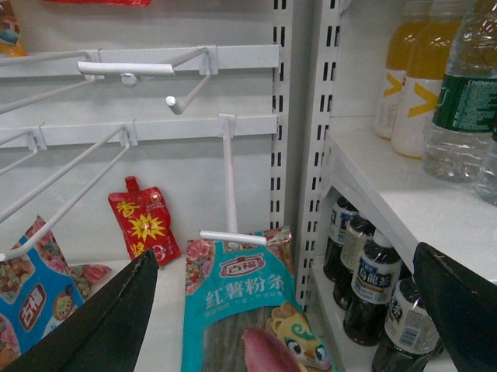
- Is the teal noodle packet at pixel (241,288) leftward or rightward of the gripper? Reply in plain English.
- Hmm, left.
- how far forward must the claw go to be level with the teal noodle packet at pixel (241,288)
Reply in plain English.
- Around 26.0cm forward.
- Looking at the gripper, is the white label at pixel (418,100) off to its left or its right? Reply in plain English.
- I'd say right.
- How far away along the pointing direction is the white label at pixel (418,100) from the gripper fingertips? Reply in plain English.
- Around 30.7cm to go.
